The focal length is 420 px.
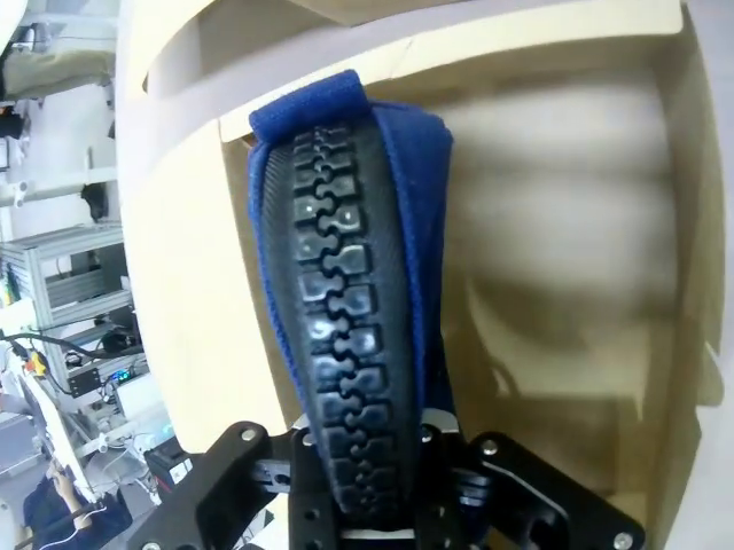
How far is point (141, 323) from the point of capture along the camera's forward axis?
12.85 inches

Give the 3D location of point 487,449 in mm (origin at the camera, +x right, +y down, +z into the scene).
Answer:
(32, 44, 100)

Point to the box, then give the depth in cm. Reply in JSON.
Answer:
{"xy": [549, 228], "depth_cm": 18.5}

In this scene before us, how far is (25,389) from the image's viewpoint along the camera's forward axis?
4.980 ft

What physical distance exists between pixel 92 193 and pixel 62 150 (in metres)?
0.671

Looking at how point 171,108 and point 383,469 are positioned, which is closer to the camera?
point 383,469

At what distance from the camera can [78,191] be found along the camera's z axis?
6.946 feet

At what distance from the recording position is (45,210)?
2.395m

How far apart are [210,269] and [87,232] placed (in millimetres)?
1826

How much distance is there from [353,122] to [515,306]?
151 millimetres

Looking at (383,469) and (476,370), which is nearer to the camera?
(383,469)

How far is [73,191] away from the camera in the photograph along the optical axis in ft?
6.906

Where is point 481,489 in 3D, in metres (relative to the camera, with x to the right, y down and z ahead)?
(0.029, 0.053, 0.094)

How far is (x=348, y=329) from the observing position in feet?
0.248

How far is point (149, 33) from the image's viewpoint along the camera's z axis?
205 millimetres

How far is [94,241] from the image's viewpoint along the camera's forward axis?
1.531 metres

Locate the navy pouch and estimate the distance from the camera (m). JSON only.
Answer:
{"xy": [345, 288], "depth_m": 0.074}

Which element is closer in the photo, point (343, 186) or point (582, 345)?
point (343, 186)

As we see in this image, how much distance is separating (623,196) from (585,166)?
0.074 ft
